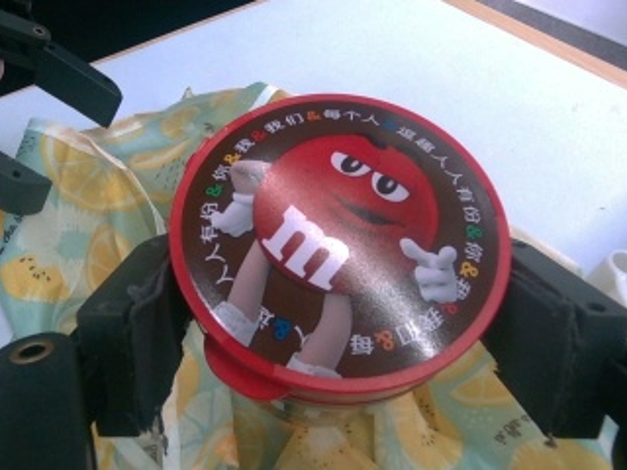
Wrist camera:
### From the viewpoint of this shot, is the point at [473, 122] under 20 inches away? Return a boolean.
true

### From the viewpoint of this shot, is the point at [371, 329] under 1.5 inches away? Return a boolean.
false

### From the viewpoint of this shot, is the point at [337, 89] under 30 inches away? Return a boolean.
true

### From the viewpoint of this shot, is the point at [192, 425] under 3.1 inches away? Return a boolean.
false

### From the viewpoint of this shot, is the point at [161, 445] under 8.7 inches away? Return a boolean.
true

